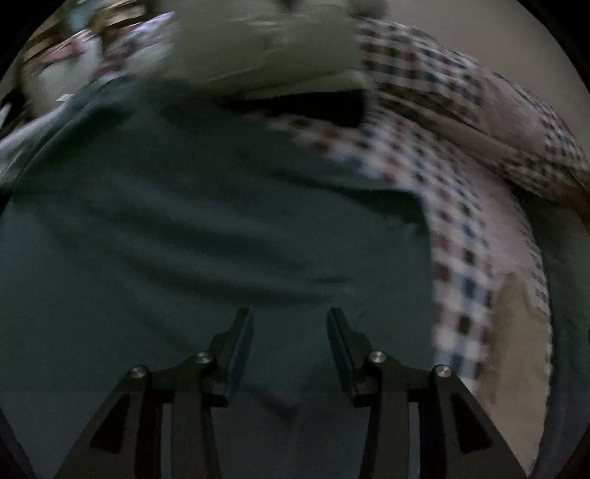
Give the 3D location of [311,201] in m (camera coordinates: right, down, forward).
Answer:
(0.020, -0.053, 0.221)

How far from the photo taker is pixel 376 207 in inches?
9.09

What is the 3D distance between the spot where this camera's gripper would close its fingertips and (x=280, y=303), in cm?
4.2

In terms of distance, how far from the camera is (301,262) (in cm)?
18.9

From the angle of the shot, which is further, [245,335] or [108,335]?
[108,335]

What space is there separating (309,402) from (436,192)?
0.33m

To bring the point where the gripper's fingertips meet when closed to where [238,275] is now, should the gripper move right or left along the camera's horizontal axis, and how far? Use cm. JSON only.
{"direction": "left", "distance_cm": 4.1}

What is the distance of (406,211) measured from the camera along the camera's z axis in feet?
0.76

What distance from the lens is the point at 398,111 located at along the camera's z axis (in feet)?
1.31

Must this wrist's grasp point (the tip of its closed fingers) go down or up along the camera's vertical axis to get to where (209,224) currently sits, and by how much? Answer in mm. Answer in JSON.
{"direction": "up", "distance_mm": 62}

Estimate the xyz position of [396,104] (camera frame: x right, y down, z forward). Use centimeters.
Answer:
(23.9, -33.8, 38.5)

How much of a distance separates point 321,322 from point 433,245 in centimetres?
17.5

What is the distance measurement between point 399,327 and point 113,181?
0.31 meters

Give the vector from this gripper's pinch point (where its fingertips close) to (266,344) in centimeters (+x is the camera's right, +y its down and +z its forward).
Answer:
(-1.9, 2.8, 2.5)

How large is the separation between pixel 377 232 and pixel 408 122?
360 millimetres

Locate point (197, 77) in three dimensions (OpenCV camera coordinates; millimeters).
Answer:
(-119, -227, 206)

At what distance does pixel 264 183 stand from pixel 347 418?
0.22 meters

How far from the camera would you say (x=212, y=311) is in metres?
0.16

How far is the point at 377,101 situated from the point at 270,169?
1.252 ft

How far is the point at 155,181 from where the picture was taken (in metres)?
0.18

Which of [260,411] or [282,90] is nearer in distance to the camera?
[260,411]

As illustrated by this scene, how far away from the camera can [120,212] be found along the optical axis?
161mm

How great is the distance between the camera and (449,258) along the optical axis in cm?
23.5

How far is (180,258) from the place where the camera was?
16.1 cm

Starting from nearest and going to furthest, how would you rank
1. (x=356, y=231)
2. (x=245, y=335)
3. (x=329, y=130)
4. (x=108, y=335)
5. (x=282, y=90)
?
1. (x=245, y=335)
2. (x=108, y=335)
3. (x=356, y=231)
4. (x=282, y=90)
5. (x=329, y=130)

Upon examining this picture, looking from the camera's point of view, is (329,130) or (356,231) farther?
(329,130)

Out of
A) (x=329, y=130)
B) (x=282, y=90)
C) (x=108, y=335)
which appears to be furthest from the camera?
(x=329, y=130)
